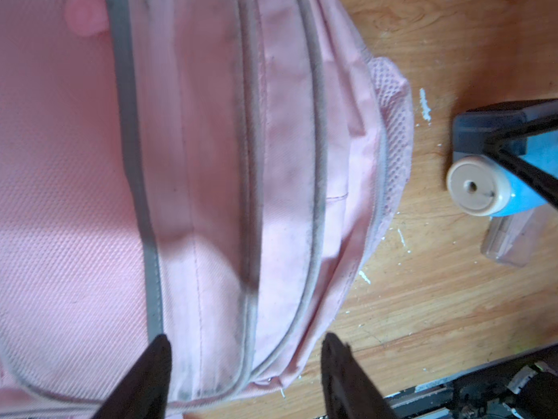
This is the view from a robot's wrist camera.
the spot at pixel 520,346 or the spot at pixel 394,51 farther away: The spot at pixel 520,346
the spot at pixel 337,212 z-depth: 15.7 centimetres
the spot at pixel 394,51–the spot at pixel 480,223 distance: 19.3 centimetres
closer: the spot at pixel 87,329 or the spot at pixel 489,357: The spot at pixel 87,329
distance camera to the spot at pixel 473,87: 26.8 centimetres
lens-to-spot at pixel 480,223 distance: 31.5 centimetres
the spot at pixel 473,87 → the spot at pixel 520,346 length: 31.3 centimetres
